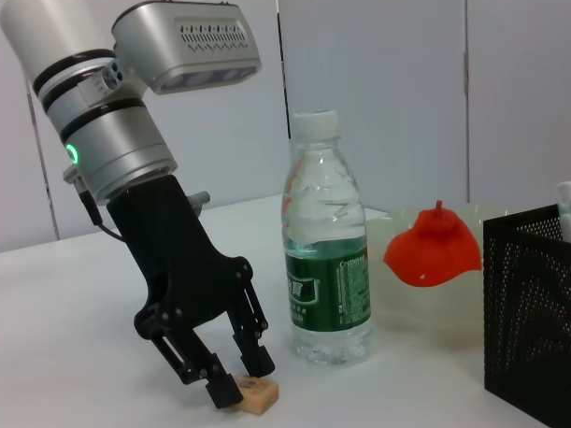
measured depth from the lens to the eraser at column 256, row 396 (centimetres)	36
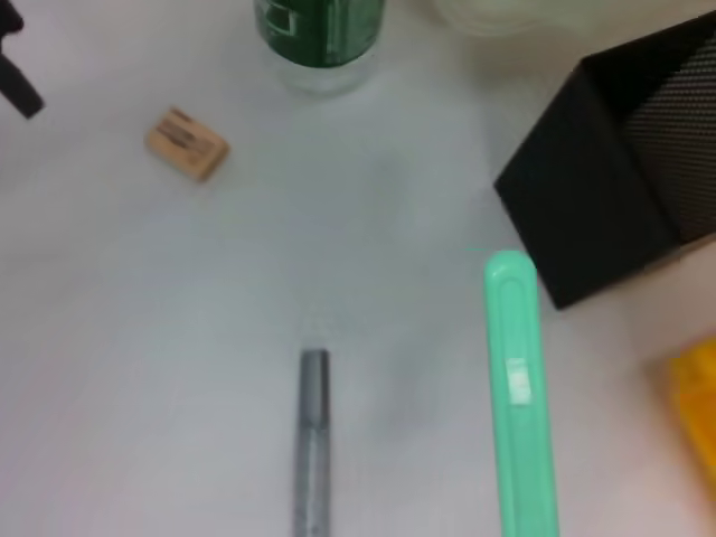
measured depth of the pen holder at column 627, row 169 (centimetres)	23
